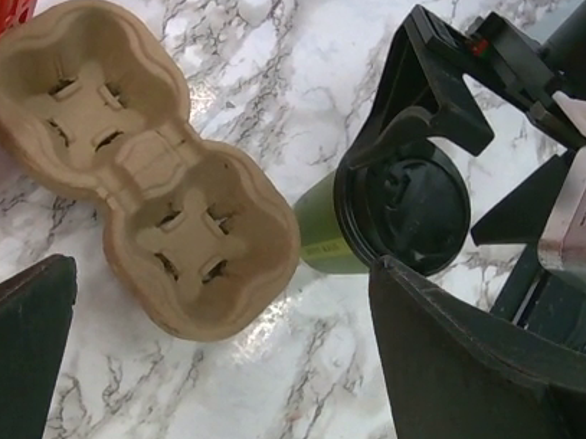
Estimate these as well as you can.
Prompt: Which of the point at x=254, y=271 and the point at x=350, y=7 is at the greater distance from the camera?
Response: The point at x=350, y=7 is more distant.

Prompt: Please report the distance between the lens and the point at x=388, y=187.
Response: The point at x=388, y=187 sits about 0.330 metres away.

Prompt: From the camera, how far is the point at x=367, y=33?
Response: Maybe 0.496 metres.

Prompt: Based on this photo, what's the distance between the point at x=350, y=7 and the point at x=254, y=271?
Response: Estimated: 0.272 metres.

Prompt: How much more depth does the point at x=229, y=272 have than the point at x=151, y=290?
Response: Looks like 0.052 metres.

